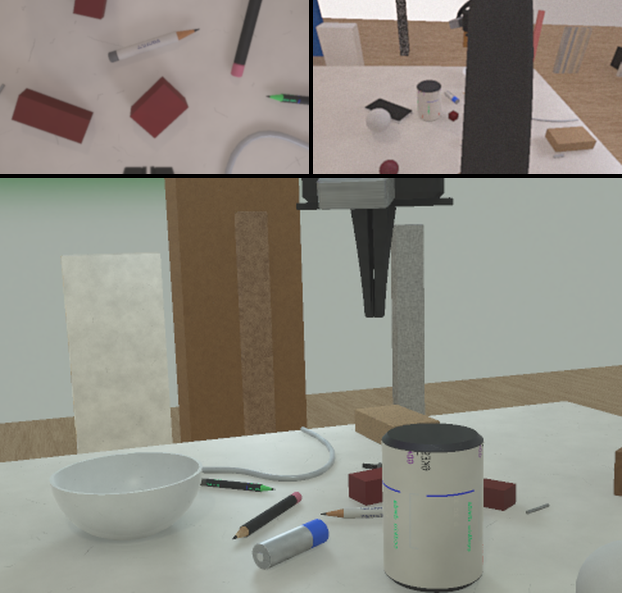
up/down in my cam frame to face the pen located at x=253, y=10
up
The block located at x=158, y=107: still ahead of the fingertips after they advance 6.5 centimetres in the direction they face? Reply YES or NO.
YES
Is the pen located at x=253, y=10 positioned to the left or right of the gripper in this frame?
right
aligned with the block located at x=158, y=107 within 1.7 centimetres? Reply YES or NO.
NO
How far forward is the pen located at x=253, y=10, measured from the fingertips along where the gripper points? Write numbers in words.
seventeen centimetres
